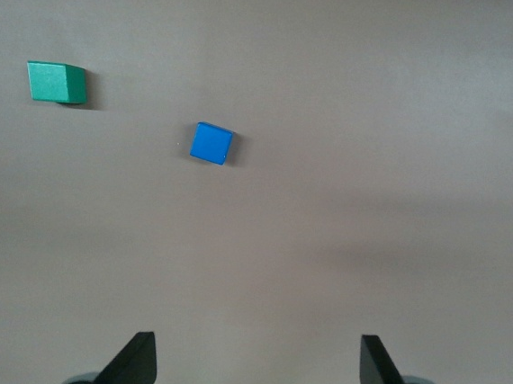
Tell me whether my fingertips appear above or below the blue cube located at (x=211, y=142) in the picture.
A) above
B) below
B
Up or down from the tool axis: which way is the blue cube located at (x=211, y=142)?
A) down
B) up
B
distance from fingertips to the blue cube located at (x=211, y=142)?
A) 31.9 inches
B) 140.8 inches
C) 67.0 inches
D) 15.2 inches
D
